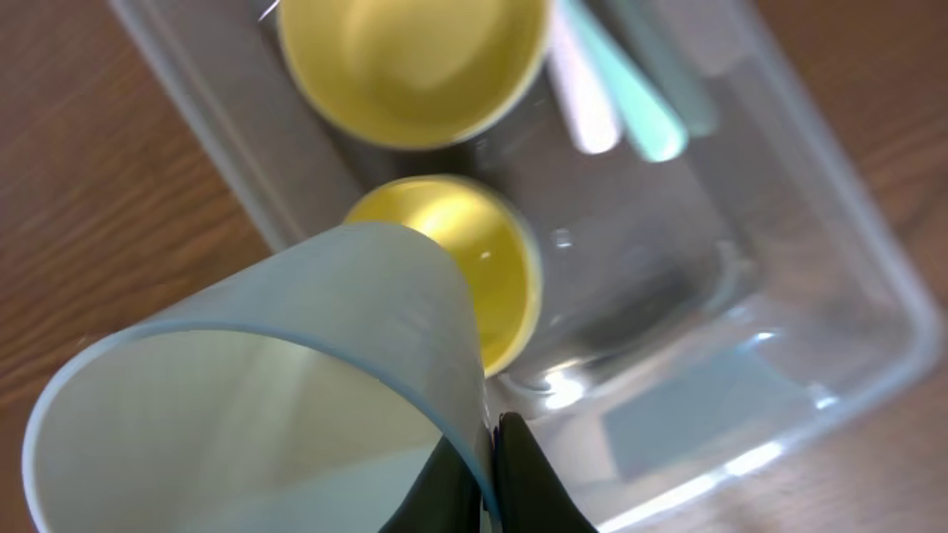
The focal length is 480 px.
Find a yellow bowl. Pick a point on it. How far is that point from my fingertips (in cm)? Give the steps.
Where the fingertips would meet: at (472, 438), depth ≈ 9.5 cm
Yellow bowl: at (436, 205), depth ≈ 16.9 cm
Forward = object depth − fingertip depth = 16.9 − 9.5 = 7.4 cm
Right of the fingertips ≈ -1.3 cm
Down from the fingertips ≈ -5.6 cm
Straight-line distance = √(forward² + right² + down²) = √(7.4² + (-1.3)² + (-5.6)²) = 9.4 cm
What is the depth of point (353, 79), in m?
0.239
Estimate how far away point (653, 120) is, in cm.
24.4
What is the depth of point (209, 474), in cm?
11.7
